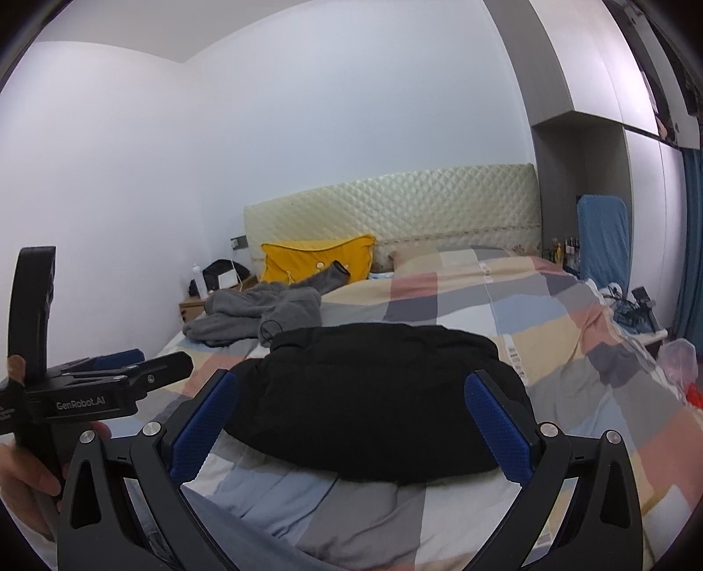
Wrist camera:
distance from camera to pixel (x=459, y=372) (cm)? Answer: Maybe 38 centimetres.
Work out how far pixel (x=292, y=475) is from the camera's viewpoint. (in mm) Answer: 377 millimetres or so.
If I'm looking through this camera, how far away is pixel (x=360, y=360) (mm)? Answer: About 427 millimetres from the camera.
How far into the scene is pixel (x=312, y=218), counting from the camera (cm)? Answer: Approximately 146 centimetres.
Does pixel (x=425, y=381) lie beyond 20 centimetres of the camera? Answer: yes
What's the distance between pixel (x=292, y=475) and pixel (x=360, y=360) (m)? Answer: Best guess: 0.24 metres.
